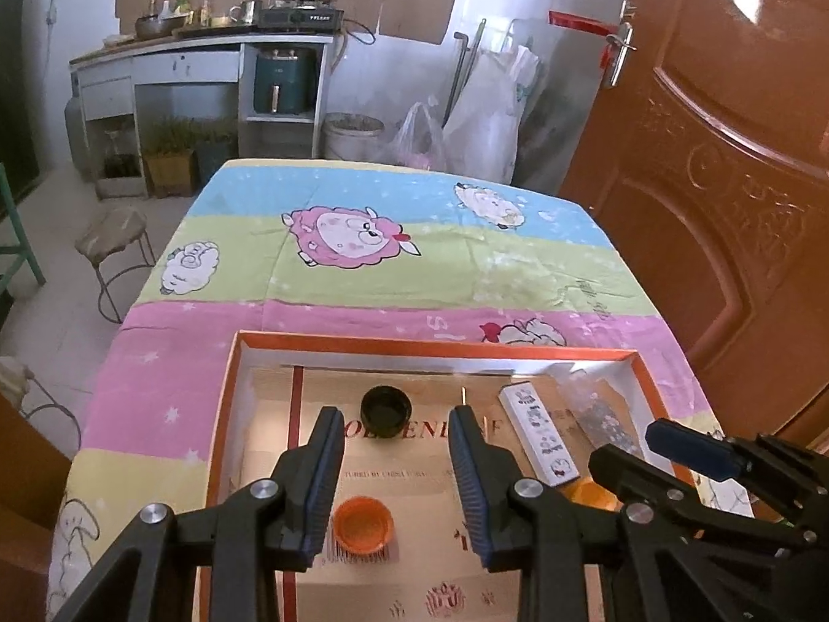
Cutting away the image from the top down, is the orange cap @ (362, 523) gone before the black cap @ (385, 406)?
Answer: no
If your eyes travel up the frame, which of the black cap @ (385, 406) or the orange cap @ (362, 523) is the final one they meet?
Answer: the black cap
